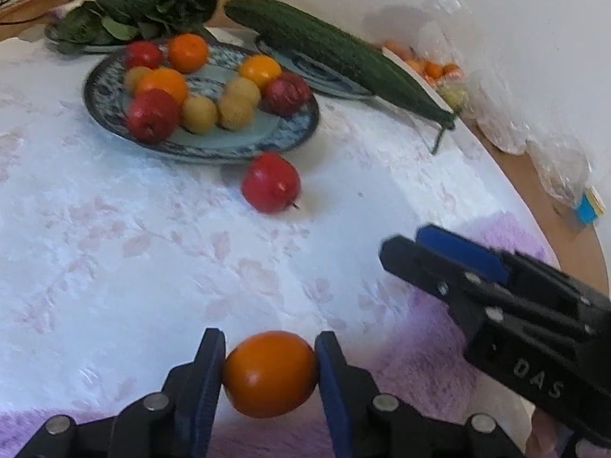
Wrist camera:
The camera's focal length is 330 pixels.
Question: Figure out whether the blue patterned plate near x=269, y=133 or the brown-yellow fruit near x=197, y=110 is nearer the camera.
Answer: The brown-yellow fruit.

Question: Could a parallel gripper set to 0.02 meters close around the orange near x=269, y=374? Return a boolean.
Answer: False

Question: What's the grasp width for the red apple near x=273, y=183?
Answer: About 0.029 meters.

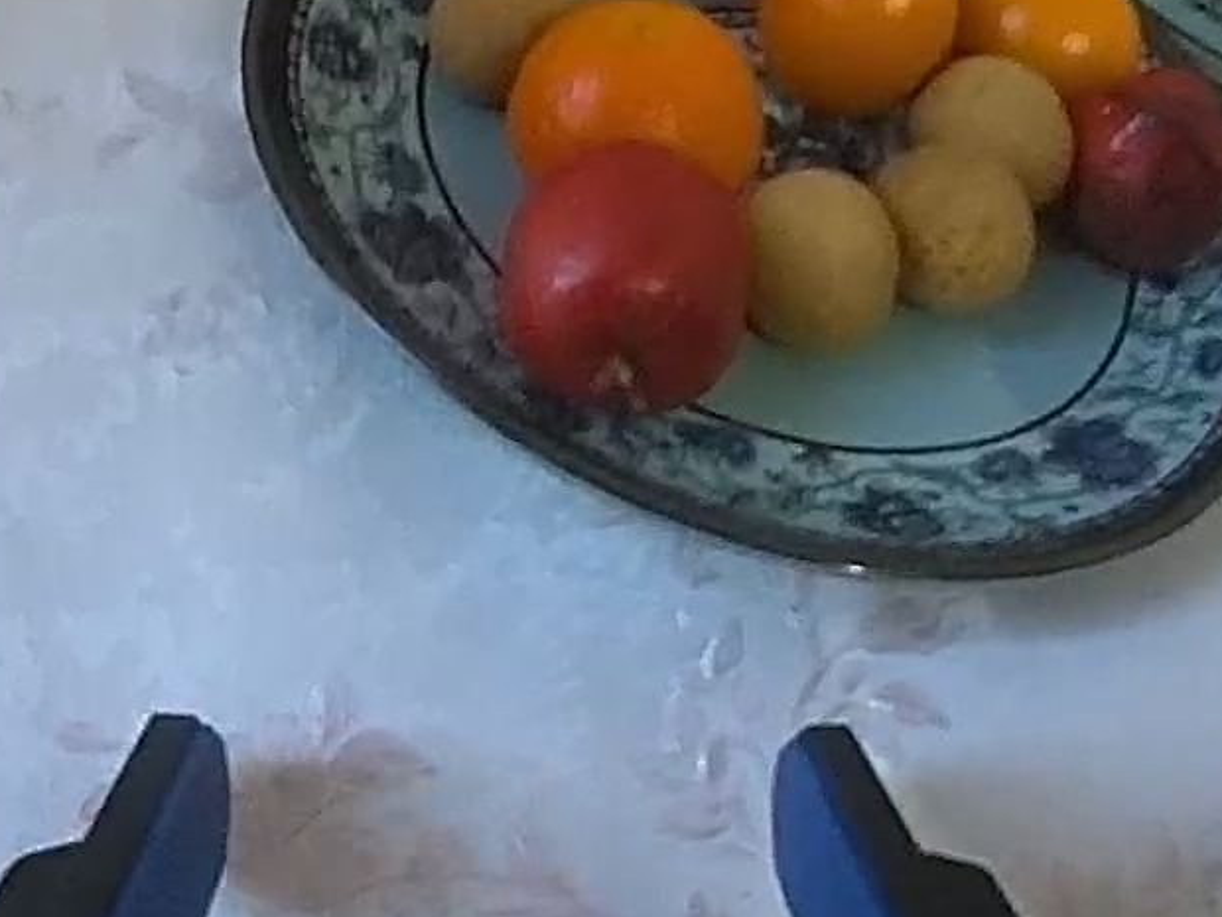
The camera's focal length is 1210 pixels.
Question: Figure out whether the red fruit near x=623, y=269 or the blue patterned plate near x=1039, y=436 is nearer the camera.
Answer: The red fruit.

Question: What's the grasp width for the red fruit near x=623, y=269?
Answer: About 0.030 meters.

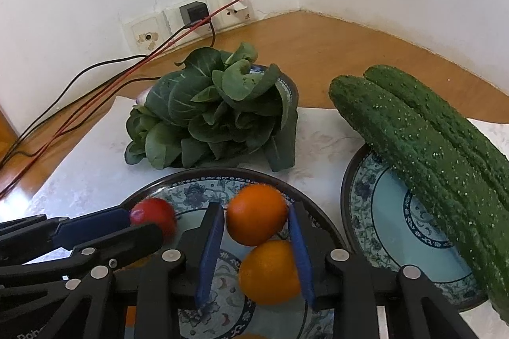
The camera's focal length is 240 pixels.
Question: Figure out whether the orange near x=257, y=212 or the dark red fruit is nearer the camera.
Answer: The orange.

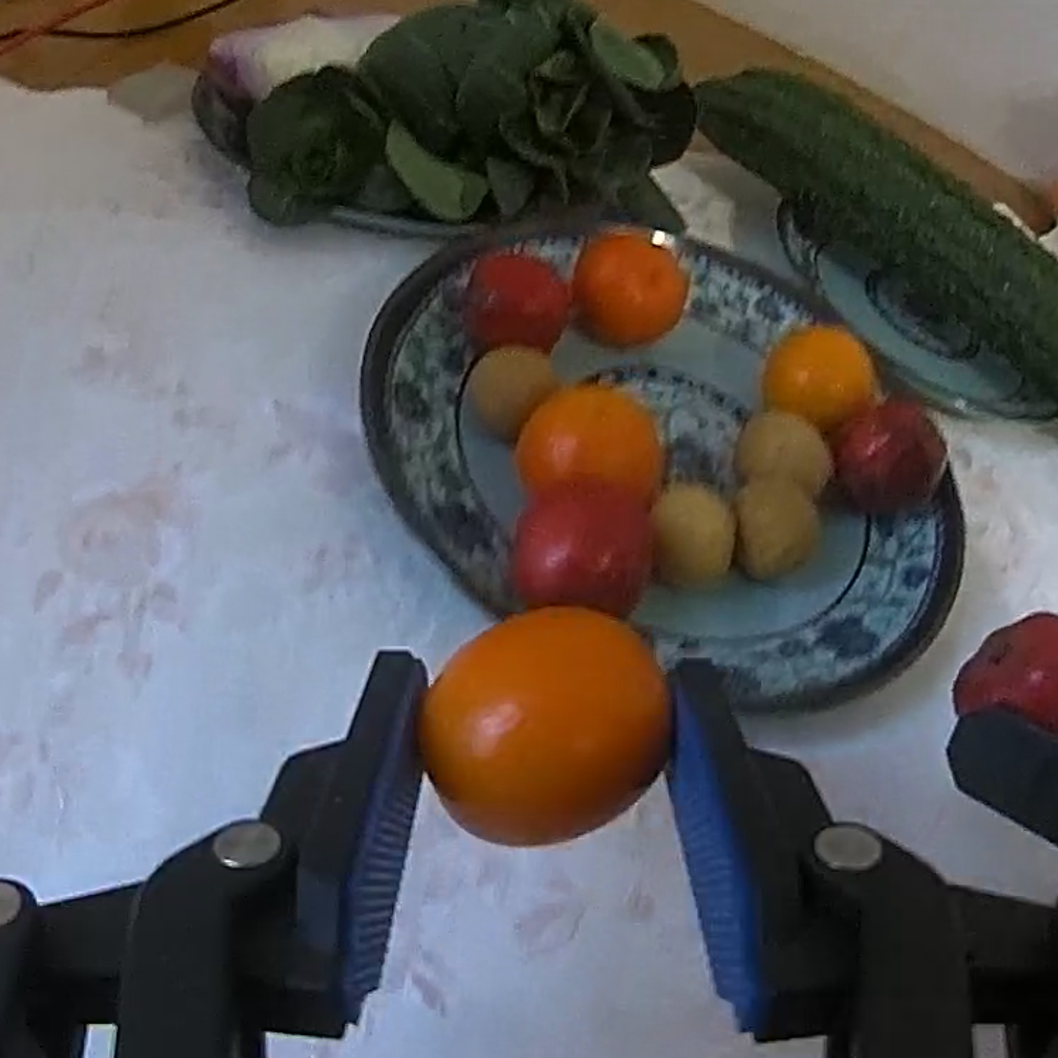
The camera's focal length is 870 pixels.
Question: Figure out whether the orange near x=544, y=727 or the red fruit near x=1034, y=669 is nearer the camera.
Answer: The orange.

